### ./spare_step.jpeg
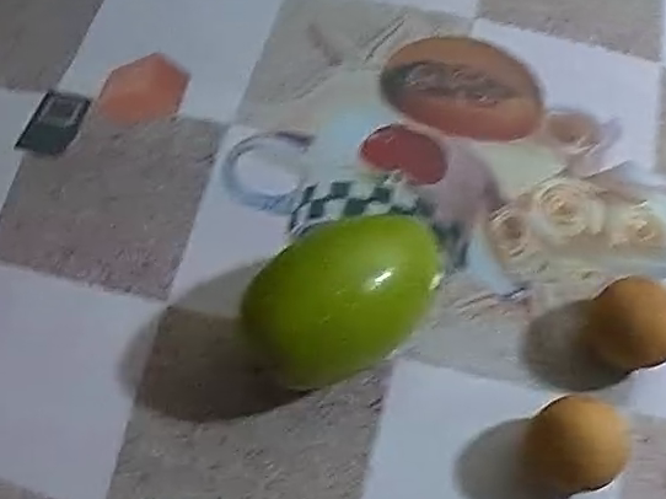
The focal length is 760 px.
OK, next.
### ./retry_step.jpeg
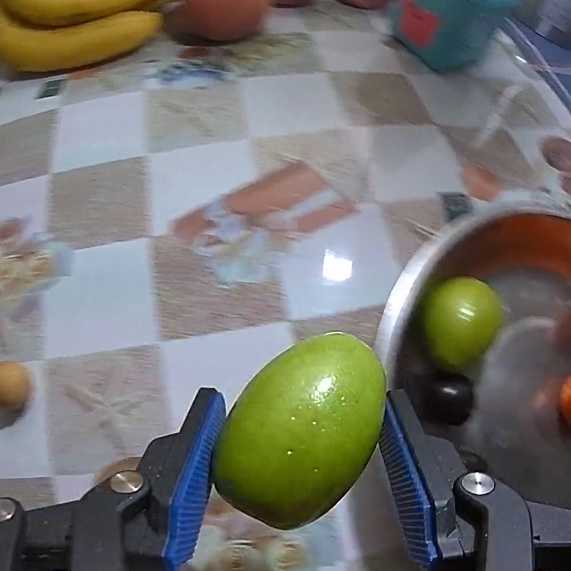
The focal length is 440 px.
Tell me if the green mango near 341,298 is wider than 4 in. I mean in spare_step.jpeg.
No
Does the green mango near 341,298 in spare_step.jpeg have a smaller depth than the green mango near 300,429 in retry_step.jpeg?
No
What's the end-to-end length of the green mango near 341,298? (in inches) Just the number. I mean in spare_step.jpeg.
2.2
